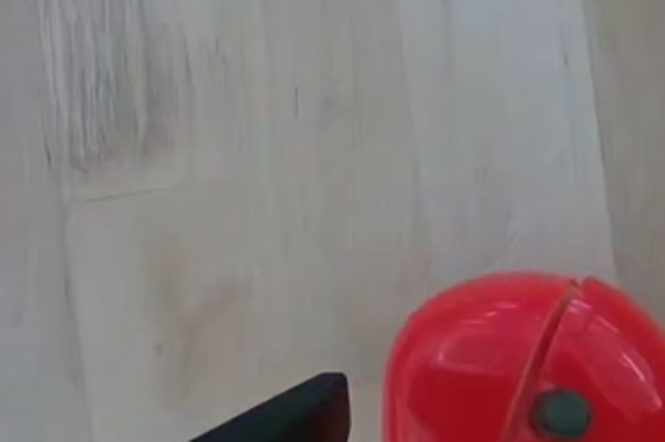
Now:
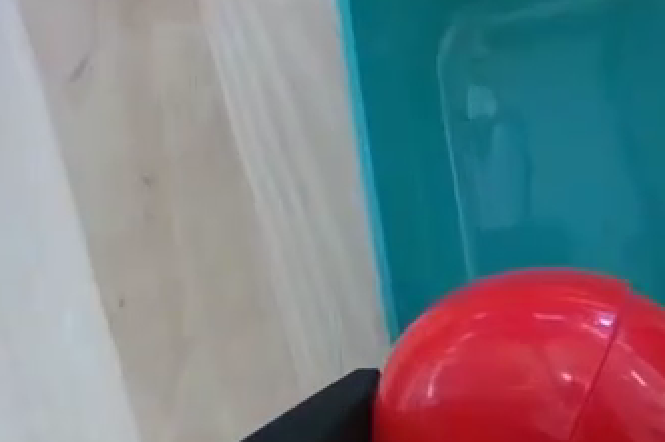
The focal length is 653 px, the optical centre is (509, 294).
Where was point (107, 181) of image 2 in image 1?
out of view
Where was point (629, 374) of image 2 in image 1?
moved
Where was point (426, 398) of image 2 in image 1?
moved
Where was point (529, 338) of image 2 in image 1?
moved
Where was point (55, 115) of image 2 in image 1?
out of view
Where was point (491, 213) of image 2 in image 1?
out of view
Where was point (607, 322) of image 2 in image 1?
moved
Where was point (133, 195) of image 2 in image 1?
out of view
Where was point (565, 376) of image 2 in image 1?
moved
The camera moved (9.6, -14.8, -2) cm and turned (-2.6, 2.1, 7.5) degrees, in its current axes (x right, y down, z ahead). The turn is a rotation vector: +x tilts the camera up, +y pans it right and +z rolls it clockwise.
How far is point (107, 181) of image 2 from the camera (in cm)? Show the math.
Same point in image 1: out of view, so can't triangulate
Depth by eye ≈ 17.0 cm
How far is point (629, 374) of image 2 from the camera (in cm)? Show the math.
Same point in image 1: it moved, so can't triangulate
Depth by eye ≈ 7.8 cm
